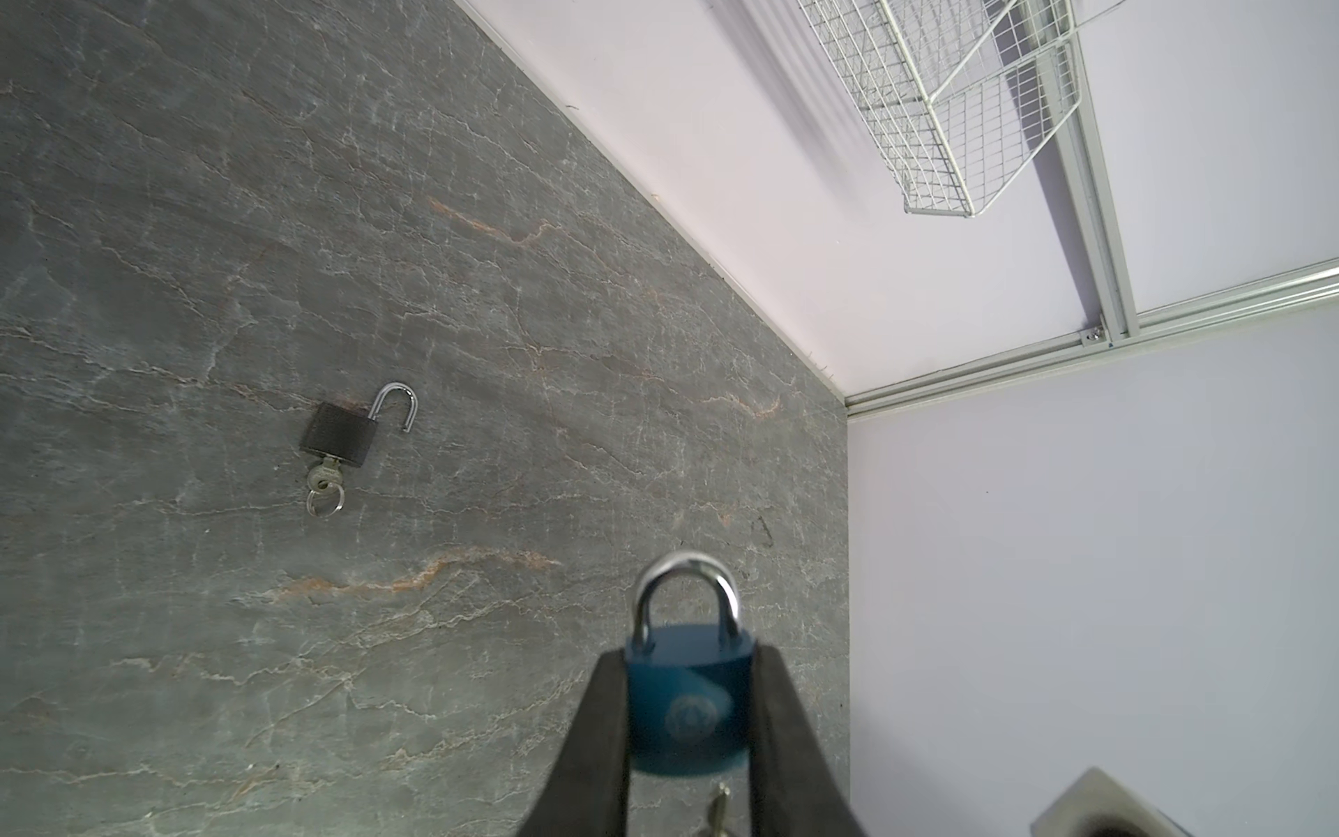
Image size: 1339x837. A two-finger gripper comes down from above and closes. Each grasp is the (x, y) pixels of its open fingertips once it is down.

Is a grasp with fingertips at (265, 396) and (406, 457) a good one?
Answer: Yes

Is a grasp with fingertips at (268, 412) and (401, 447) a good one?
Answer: Yes

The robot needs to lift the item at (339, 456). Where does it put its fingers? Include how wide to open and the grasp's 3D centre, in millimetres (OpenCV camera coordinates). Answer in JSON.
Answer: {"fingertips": [[266, 407], [395, 472]], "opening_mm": 75, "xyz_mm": [-210, 17, 288]}

